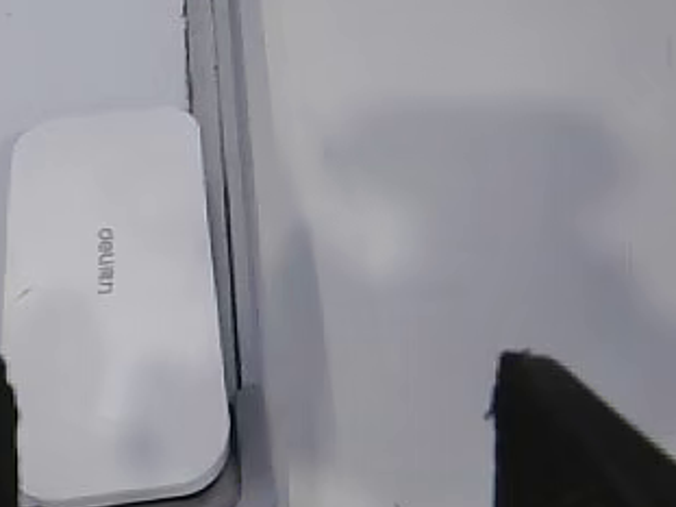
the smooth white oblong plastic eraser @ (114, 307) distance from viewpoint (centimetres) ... 30
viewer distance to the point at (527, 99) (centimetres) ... 38
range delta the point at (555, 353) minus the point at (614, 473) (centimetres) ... 24
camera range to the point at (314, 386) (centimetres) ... 32
